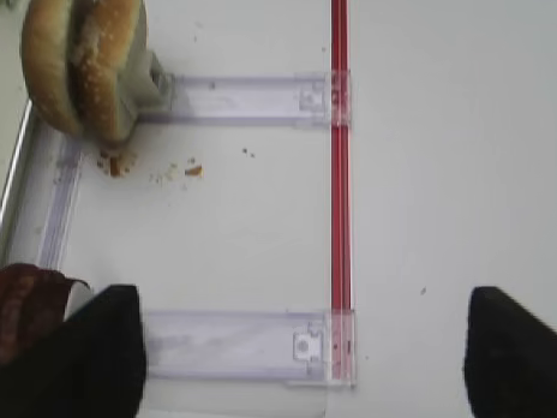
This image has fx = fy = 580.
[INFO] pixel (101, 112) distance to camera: 307 millimetres
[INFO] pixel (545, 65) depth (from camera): 367 millimetres
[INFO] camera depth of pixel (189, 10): 402 millimetres
